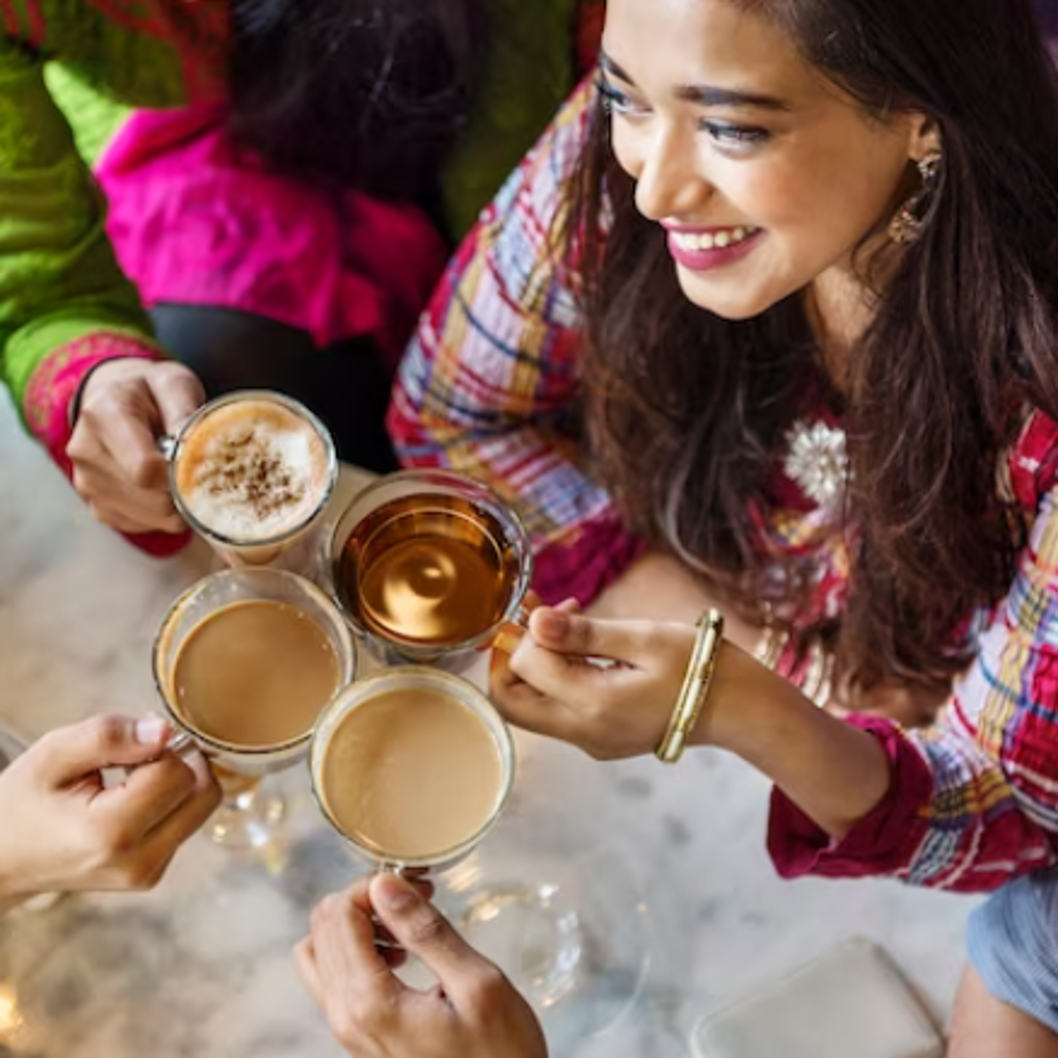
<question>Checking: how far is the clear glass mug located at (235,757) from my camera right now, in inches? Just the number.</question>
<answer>43.3</answer>
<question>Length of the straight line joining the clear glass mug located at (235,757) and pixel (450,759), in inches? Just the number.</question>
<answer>4.4</answer>
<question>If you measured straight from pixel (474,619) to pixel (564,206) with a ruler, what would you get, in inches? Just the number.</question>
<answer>10.0</answer>
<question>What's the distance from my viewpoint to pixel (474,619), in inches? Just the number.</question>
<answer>45.4</answer>
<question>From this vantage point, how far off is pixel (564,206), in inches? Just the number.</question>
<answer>49.9</answer>
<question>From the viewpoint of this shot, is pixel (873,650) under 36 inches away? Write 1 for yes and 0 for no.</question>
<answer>0</answer>
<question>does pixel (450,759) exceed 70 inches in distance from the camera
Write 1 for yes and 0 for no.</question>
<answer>0</answer>
